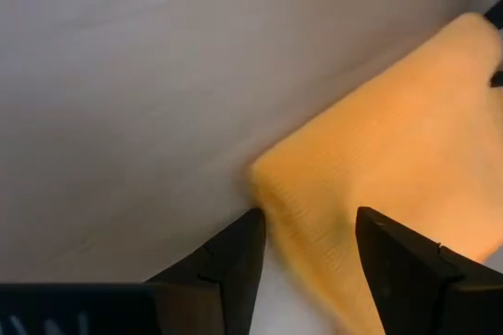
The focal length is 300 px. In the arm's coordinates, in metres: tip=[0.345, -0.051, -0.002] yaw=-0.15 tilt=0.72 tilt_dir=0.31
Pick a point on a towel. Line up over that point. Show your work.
Towel: at (403, 153)
Going straight down, the gripper lands at: (305, 223)
Error right in the image ~ 0.059 m
Error up in the image ~ 0.026 m
Image right, in the arm's axes = (cos(yaw), sin(yaw)) = (cos(-0.15), sin(-0.15)) = (0.989, -0.149)
Image up, in the arm's axes = (-sin(yaw), cos(yaw)) = (0.149, 0.989)
Move = error right * image right + error up * image up = 0.059 * (0.989, -0.149) + 0.026 * (0.149, 0.989) = (0.062, 0.017) m
Goal = tip + move = (0.345, -0.051) + (0.062, 0.017) = (0.407, -0.034) m
Distance to move = sqrt(0.062**2 + 0.017**2) = 0.064 m
Lined up to begin with (within 0.02 m)? 0.064 >= 0.02, so no
